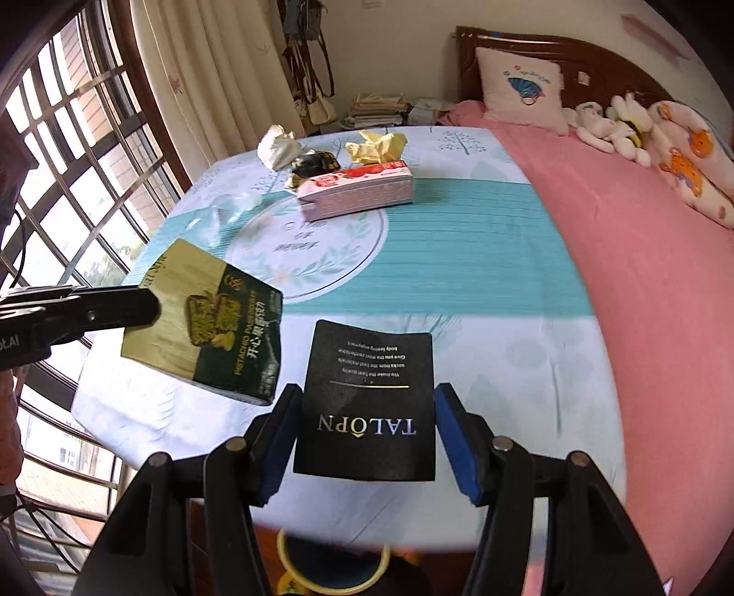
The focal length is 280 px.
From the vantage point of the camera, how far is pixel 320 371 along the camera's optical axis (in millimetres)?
121

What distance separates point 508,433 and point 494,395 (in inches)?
1.21

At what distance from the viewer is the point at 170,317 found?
0.118 metres

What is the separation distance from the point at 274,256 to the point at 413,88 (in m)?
1.281

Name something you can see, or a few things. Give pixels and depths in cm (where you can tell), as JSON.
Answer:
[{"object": "yellow-rimmed bin", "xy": [330, 568]}, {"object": "black TALOPN packet", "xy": [367, 403], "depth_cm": 11.5}, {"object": "barred window", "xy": [69, 183]}]

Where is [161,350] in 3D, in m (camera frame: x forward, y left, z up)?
(0.110, 0.102, -0.017)

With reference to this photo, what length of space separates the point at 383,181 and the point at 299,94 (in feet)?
3.005

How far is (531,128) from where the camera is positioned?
0.764m

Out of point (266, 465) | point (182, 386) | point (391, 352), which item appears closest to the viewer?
point (266, 465)

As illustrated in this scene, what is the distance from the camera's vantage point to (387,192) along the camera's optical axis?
0.303 meters

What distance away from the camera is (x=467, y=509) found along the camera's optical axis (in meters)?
0.143

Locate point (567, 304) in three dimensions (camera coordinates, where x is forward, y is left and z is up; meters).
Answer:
(0.214, -0.187, 0.011)

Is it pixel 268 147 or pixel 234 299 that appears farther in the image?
pixel 268 147

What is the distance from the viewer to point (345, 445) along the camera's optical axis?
4.18 inches

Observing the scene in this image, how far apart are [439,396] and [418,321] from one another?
0.123 meters

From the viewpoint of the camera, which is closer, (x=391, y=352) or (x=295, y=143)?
(x=391, y=352)

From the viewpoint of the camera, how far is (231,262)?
1.023 ft

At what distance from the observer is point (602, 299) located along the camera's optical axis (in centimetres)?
35.5
